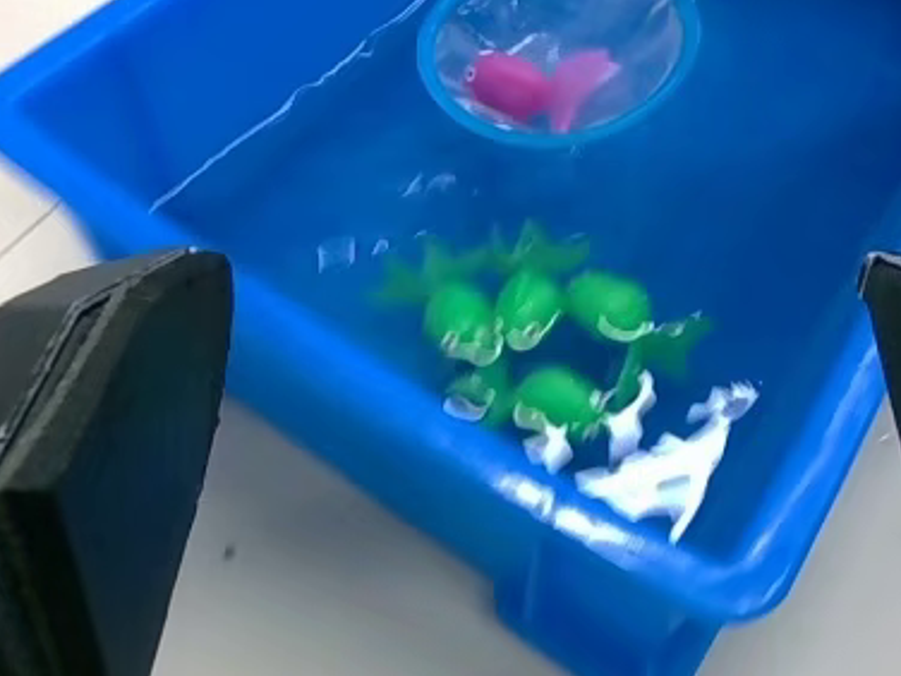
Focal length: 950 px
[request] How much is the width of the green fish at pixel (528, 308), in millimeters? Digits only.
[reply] 15
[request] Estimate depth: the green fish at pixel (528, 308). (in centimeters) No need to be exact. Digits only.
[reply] 24
